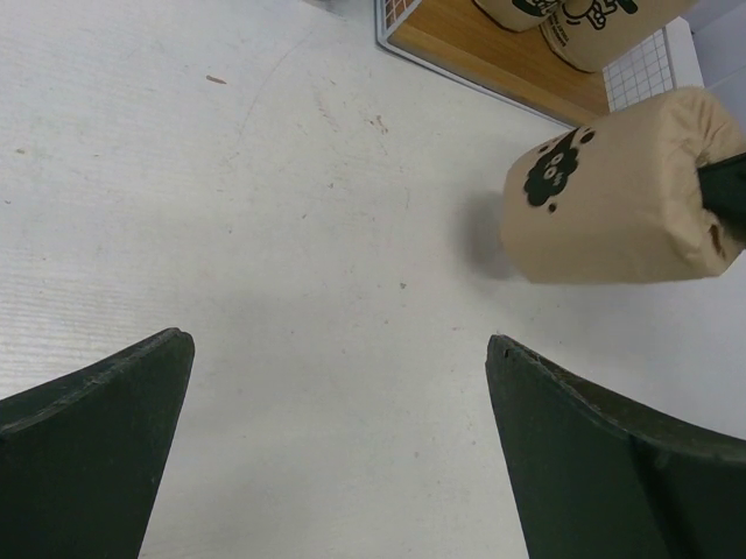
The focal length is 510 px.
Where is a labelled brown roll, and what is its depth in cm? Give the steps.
Pixel: (609, 221)
Endpoints: (623, 111), (626, 282)
Apparent size = √((626 − 623)² + (282 − 111)²) = 171 px
True size ≈ 9.7 cm
Distance from the camera = focal length × true size ÷ apparent size = 510 × 9.7 ÷ 171 = 28.9 cm
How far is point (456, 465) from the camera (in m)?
0.34
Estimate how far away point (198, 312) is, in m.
0.28
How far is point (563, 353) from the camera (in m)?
0.43
